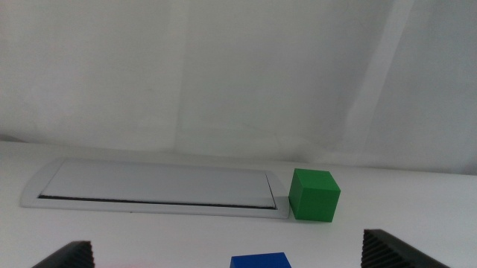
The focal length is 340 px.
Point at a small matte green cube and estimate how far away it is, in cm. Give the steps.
Location: (314, 196)
Opposite edges: (289, 193), (338, 197)
Span in the image = √((338 - 289)² + (197 - 193)²) = 49 px
Physical span ≈ 6.5 cm
Depth = focal length × physical span / span in the image = 340 × 6.5 / 49 = 45.1 cm
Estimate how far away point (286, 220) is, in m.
0.431
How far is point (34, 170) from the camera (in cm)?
46.5
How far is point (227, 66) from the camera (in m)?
0.518
